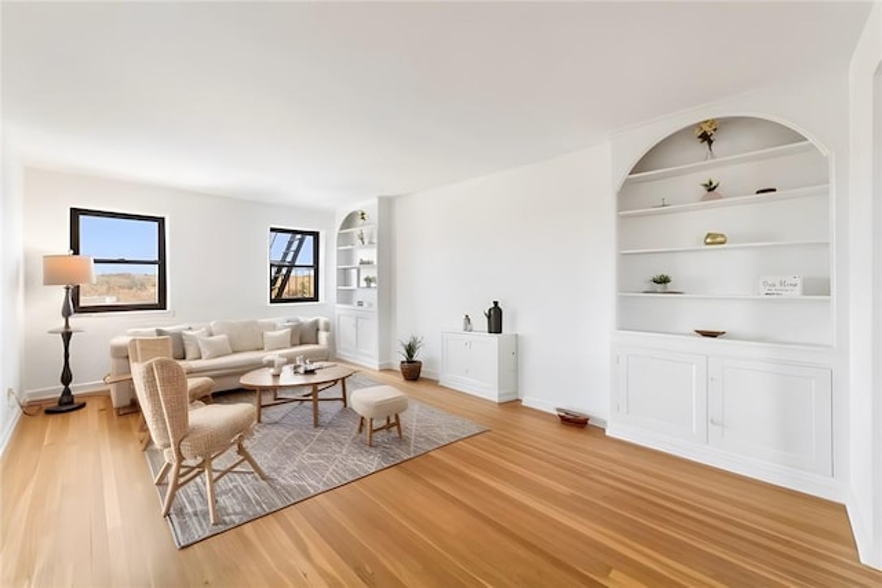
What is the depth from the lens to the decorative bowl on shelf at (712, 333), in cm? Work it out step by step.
Opposite edges: (694, 332), (725, 334)
Actual size parallel to the image plane ~ 25.1 cm
Apparent size = sqrt((725 - 694)**2 + (334 - 332)**2) = 31 px
Focal length ~ 380 px
Depth = focal length * actual size / apparent size = 380 * 25.1 / 31 = 307.7 cm
